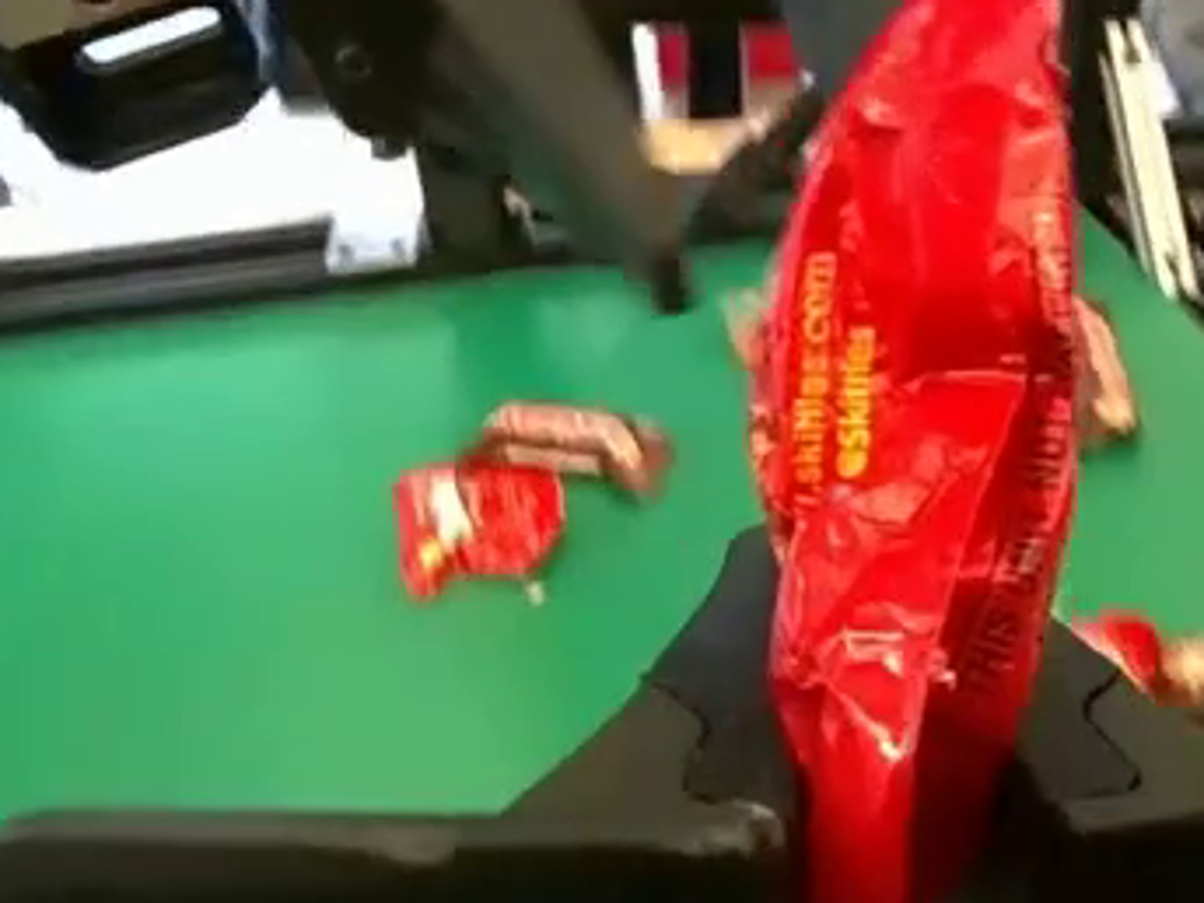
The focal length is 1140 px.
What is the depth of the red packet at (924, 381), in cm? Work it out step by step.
Physical size ≈ 2.1 cm
Edge pixels: (758, 372), (1076, 391)
Apparent size = √((1076 − 758)² + (391 − 372)²) = 319 px
Depth = focal length × physical size ÷ apparent size = 1140 × 2.1 ÷ 319 = 7.5 cm
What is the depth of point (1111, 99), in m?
0.620
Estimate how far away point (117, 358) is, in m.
0.594
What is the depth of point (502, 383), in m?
0.562
